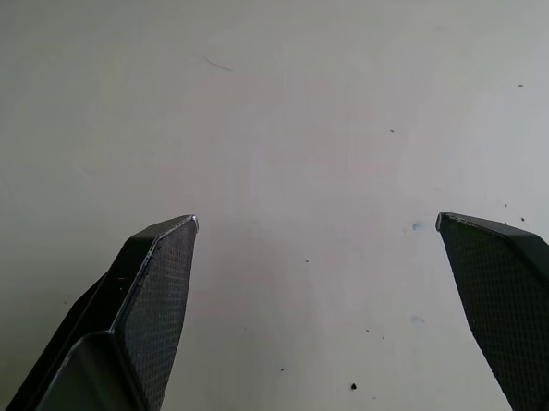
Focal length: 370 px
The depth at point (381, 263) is 0.139m.
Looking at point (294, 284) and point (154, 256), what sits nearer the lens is point (154, 256).
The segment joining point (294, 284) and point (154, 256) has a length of 0.072m.
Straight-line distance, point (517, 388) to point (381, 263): 0.069m.
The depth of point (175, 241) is 0.084m.
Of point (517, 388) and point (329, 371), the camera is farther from point (329, 371).
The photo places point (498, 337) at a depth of 0.077m.
